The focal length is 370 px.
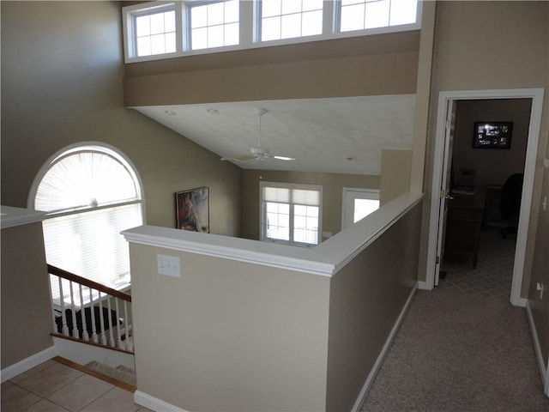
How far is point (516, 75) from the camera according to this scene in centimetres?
312

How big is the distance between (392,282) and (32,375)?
8.21 ft

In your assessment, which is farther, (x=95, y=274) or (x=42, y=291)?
(x=95, y=274)

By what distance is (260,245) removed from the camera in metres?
1.68

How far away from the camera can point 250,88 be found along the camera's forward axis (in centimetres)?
533

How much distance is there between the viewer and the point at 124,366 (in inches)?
149

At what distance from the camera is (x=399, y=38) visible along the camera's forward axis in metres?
4.49

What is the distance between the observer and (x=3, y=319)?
237cm

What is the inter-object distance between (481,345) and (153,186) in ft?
19.5

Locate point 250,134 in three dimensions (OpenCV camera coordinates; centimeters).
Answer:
(-47, -137, 709)

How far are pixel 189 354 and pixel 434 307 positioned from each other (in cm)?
229

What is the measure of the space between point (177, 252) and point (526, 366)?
7.82 ft

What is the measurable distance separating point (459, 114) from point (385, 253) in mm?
5928

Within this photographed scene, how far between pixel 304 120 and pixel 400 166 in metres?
2.27

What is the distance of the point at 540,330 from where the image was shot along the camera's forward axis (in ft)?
8.25

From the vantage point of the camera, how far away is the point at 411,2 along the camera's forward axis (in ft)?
14.5

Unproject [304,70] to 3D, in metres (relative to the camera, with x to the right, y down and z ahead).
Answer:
(0.40, -1.81, 4.99)

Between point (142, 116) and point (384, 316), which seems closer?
point (384, 316)

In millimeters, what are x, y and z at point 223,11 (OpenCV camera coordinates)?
(-746, -2839, 5434)

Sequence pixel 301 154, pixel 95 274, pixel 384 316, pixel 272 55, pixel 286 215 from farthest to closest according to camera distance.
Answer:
pixel 286 215 → pixel 301 154 → pixel 95 274 → pixel 272 55 → pixel 384 316

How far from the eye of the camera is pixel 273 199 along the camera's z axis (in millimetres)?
9859

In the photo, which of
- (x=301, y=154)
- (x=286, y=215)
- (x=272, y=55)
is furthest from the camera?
(x=286, y=215)

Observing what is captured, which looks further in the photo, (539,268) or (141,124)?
(141,124)
